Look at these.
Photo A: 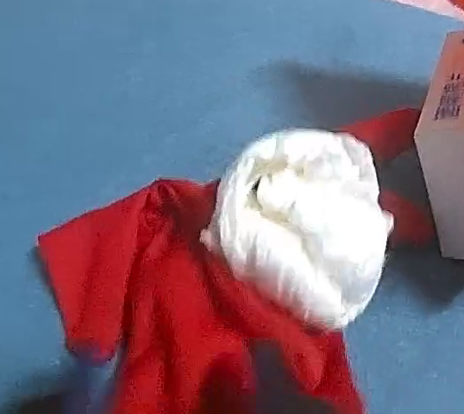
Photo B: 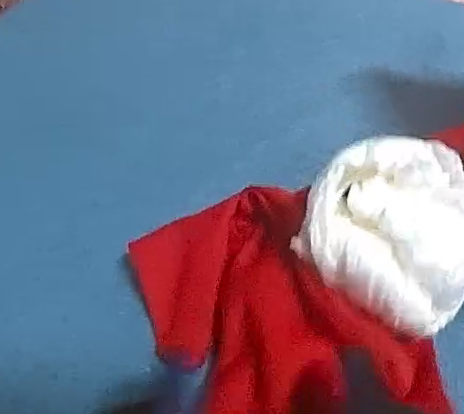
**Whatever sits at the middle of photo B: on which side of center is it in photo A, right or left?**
left

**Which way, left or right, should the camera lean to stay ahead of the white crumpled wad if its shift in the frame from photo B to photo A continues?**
left

